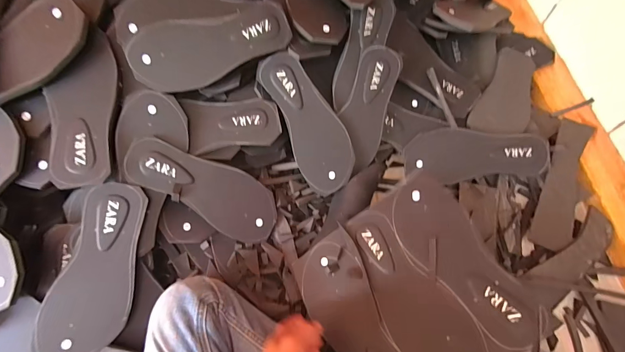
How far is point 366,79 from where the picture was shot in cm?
54.6

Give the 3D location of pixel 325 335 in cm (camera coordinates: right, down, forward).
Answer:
(1.9, 22.7, 43.9)

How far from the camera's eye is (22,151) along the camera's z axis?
42.5 cm

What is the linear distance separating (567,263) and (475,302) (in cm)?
23.0

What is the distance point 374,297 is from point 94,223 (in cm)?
41.0

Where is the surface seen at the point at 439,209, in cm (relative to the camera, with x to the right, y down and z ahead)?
(18.9, 4.9, 45.7)

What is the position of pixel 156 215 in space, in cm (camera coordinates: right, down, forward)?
(-24.3, 6.1, 48.0)

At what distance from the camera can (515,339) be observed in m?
0.367

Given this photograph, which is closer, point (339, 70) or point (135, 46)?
point (135, 46)

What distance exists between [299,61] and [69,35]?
13.11 inches

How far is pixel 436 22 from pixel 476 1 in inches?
6.34

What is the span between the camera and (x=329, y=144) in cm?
53.6

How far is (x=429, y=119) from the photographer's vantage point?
58.2 cm

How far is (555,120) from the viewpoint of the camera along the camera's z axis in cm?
59.4

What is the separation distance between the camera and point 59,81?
442 millimetres

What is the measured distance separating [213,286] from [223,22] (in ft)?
1.298

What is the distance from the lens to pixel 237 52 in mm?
493

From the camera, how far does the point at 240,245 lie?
523 mm

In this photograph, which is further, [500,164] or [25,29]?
[500,164]

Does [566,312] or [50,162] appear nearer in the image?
[50,162]

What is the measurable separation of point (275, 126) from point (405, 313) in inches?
13.70
